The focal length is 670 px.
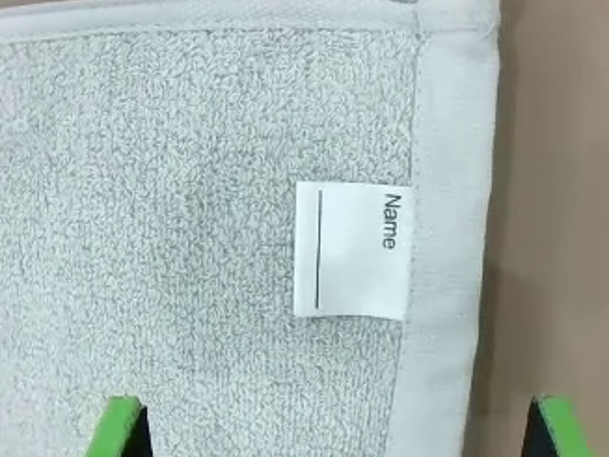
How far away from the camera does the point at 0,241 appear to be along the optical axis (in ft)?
0.612

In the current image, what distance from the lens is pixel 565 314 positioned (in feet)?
0.496

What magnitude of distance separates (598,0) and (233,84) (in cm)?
8.6

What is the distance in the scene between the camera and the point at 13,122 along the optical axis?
0.177m

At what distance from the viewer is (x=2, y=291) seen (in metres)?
0.190

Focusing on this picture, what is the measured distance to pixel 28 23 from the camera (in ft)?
0.548

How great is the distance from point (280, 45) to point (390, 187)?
0.041 m

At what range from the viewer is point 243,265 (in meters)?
0.166

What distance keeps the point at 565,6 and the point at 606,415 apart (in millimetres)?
99

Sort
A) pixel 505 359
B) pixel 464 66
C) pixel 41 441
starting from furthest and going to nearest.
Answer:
pixel 41 441 → pixel 505 359 → pixel 464 66

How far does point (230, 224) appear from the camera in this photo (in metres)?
0.165

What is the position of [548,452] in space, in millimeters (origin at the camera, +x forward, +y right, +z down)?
(112, 43, 40)

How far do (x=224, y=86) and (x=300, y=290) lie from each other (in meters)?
0.052

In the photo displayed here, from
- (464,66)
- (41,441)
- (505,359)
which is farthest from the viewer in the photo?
(41,441)

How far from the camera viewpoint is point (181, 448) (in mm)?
179

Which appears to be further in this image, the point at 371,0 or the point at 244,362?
the point at 244,362

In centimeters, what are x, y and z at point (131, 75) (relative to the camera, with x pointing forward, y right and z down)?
(16.5, -4.4, -3.8)

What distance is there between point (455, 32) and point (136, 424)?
0.103 metres

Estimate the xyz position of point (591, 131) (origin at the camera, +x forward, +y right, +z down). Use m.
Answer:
(0.140, 0.064, -0.021)

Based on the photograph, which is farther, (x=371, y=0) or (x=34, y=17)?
(x=34, y=17)

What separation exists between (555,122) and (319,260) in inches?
2.49

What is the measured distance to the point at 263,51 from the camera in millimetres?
154
